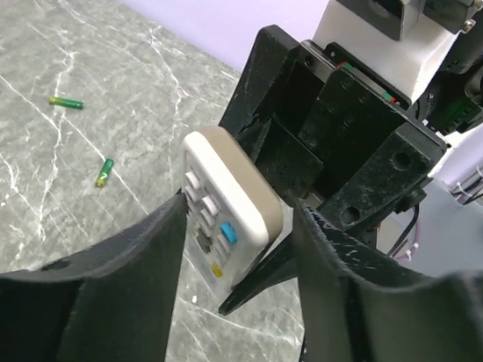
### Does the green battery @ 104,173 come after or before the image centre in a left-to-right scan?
Before

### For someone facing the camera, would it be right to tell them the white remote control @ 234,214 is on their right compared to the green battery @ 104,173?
No

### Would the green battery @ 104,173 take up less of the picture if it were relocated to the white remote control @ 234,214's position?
No

